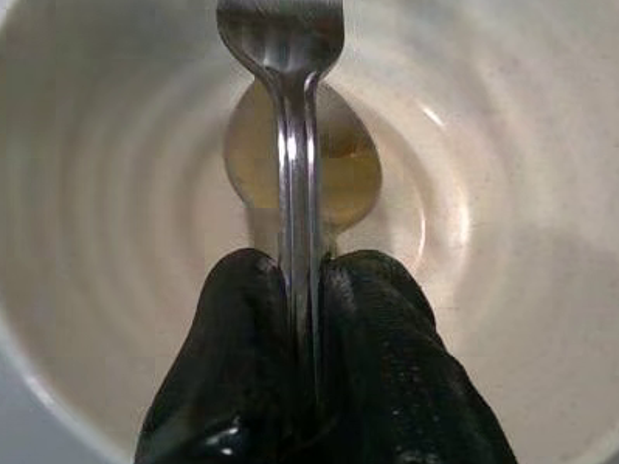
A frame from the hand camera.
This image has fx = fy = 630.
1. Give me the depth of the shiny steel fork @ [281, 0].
0.119 metres
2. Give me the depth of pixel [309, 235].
0.100 metres
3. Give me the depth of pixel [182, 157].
0.169 metres
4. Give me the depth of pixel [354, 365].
0.072 metres
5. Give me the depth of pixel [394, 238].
0.175 metres
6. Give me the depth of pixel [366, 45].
0.178 metres
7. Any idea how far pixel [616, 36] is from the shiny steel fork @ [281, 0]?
0.082 metres
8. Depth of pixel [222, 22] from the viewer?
0.118 metres
